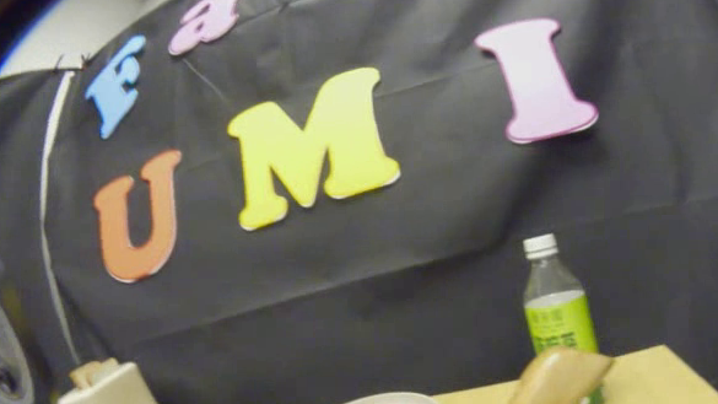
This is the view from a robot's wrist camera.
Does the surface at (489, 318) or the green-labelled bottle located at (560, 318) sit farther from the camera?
The surface at (489, 318) lies farther out.
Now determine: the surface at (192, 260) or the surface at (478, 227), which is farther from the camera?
The surface at (192, 260) is more distant.
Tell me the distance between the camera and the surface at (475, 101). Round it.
Roughly 0.70 m from the viewpoint.
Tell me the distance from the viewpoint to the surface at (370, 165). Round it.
I'd estimate 0.77 m.
